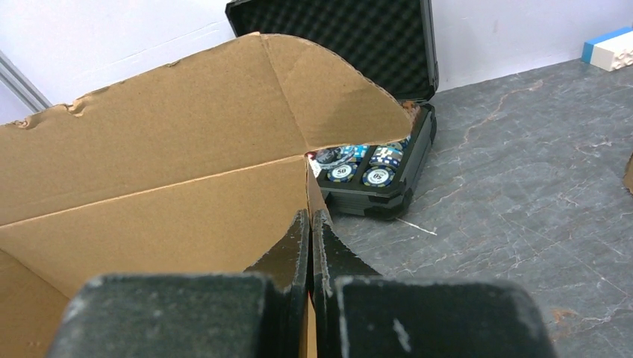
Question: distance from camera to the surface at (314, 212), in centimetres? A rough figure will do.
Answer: About 15 cm

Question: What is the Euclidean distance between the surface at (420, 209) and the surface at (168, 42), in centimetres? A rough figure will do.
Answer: About 55 cm

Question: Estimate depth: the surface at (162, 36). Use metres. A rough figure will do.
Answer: About 0.61 m

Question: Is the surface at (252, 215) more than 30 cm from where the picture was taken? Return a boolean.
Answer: False

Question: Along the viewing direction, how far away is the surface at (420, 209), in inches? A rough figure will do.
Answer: About 16 in

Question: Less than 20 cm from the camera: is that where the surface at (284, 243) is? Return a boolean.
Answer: True

